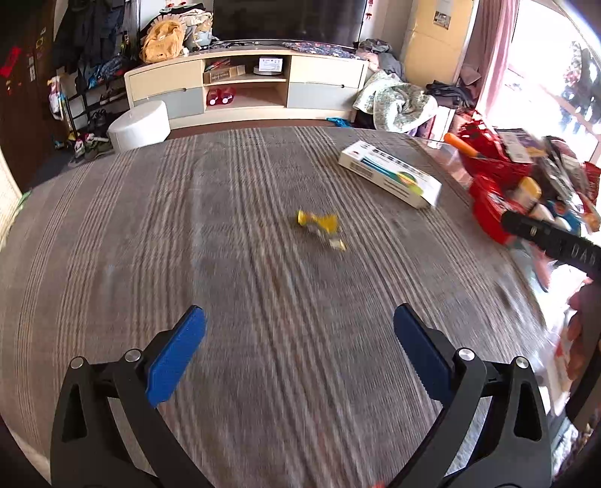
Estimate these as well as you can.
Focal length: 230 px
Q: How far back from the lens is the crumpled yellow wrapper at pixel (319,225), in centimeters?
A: Depth: 25.2 cm.
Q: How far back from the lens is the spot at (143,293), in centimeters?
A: Depth: 18.3 cm.
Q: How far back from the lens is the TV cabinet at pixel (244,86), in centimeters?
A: Depth: 135.9 cm.
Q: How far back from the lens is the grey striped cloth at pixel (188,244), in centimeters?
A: Depth: 22.5 cm.
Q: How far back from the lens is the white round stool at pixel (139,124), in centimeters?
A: Depth: 77.7 cm.
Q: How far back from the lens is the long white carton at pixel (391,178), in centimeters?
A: Depth: 30.4 cm.
